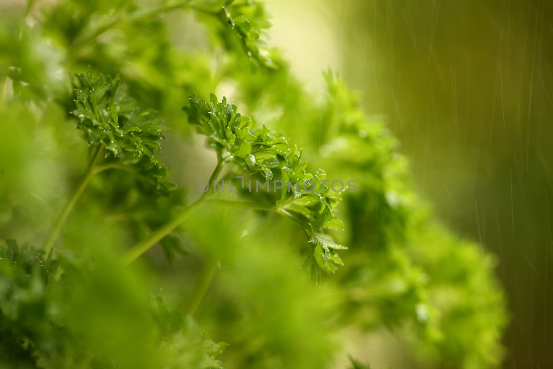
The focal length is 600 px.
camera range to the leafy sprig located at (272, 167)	13 centimeters
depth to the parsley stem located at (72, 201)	15 centimeters
